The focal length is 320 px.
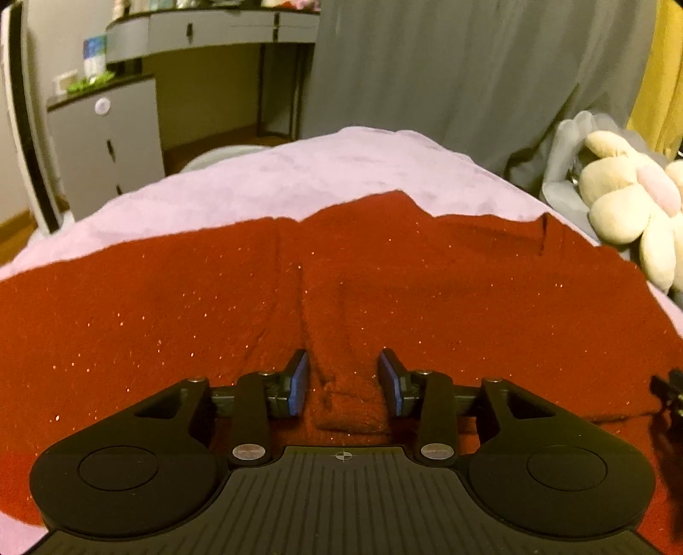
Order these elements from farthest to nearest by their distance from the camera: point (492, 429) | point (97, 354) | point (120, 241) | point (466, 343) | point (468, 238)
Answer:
point (468, 238)
point (120, 241)
point (466, 343)
point (97, 354)
point (492, 429)

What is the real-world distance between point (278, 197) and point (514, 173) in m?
0.990

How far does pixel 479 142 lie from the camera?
37.61 inches

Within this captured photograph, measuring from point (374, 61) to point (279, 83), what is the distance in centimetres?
65.0

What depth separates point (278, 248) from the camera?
201 millimetres

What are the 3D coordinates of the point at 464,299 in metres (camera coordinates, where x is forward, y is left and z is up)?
(0.189, -0.076, -0.010)

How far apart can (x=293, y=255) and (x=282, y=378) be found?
0.342 feet

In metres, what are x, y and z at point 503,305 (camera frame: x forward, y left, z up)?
(0.191, -0.106, -0.014)

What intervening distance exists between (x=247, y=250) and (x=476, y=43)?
1.093 meters

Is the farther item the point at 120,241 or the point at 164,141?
the point at 164,141

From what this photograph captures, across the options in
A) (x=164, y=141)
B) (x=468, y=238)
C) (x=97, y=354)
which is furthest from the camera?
(x=164, y=141)

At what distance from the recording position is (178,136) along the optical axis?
130.7 cm

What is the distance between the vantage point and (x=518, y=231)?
267 mm

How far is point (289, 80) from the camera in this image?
1405 millimetres

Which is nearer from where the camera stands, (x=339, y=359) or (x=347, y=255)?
(x=339, y=359)

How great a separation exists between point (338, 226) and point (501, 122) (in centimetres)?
97.3

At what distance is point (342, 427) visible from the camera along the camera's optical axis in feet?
0.412

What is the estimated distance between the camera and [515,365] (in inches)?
6.29

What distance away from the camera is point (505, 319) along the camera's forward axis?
7.25 inches

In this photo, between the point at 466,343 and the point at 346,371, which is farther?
the point at 466,343

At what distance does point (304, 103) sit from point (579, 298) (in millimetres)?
1555

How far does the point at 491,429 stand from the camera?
0.238 ft

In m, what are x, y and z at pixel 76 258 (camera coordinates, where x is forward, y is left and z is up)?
(0.165, 0.188, 0.017)
